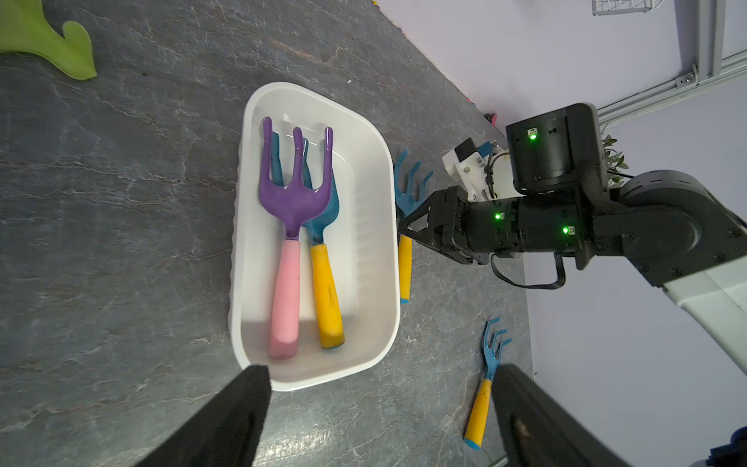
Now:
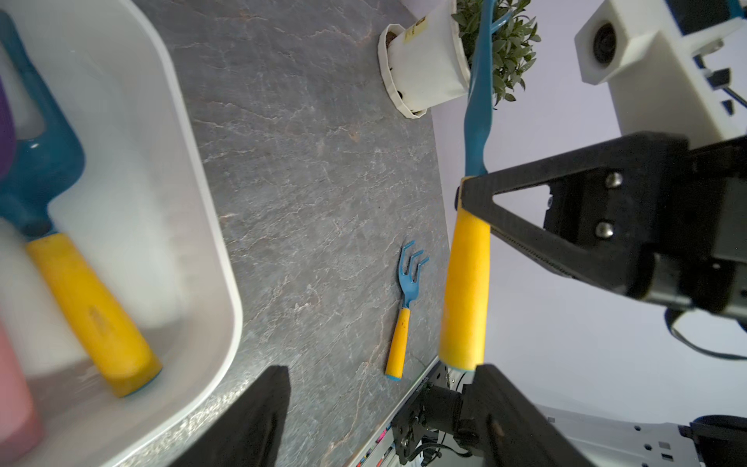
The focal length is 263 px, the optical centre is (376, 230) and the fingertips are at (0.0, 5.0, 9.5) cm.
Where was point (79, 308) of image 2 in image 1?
[323, 286]
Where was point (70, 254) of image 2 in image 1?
[325, 255]
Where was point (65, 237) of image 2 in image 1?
[325, 246]
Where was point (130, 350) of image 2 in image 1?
[337, 320]
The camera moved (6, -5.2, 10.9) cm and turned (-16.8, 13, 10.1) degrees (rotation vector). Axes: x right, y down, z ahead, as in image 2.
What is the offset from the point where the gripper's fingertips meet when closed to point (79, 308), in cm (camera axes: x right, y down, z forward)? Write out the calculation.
In image 1: (323, 286)
Lens distortion: small
Corrected for the turn = (323, 286) rotated by (16.8, -13, -10.1) degrees = (263, 224)
Parallax in x = 263 - 79 = 184 px
Pixels from centre = 263 - 376 = -113 px
Depth = (focal length * move right - pixels from centre * move ahead) / parallax = (263 * 6 - (-113) * 10.9) / 184 = (1578 - (-1231.7)) / 184 = 2809.7 / 184 = 15.3 cm
Right of the camera ~ -17.4 cm
Down from the camera ~ 4.3 cm
Offset = (right, down, depth) - fingertips = (-17.4, 4.3, 15.3) - (0.0, 5.0, 9.5) = (-17.4, -0.7, 5.8) cm
Between the fingers? no
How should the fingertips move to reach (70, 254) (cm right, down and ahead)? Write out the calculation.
In image 1: (325, 255)
Lens distortion: small
Corrected for the turn = (325, 255) rotated by (16.8, -13, -10.1) degrees = (257, 191)
Parallax in x = 257 - 70 = 187 px
Pixels from centre = 257 - 376 = -119 px
Depth = (focal length * move right - pixels from centre * move ahead) / parallax = (263 * 6 - (-119) * 10.9) / 187 = (1578 - (-1297.1)) / 187 = 2875.1 / 187 = 15.4 cm
Right of the camera = (x - centre x) * depth / focal length = (70 - 376) * 15.4 / 263 = -17.9 cm
Down from the camera = (y - centre y) * depth / focal length = (254 - 230) * 15.4 / 263 = 1.4 cm
Offset = (right, down, depth) - fingertips = (-17.9, 1.4, 15.4) - (0.0, 5.0, 9.5) = (-17.9, -3.6, 5.9) cm
Between the fingers? no
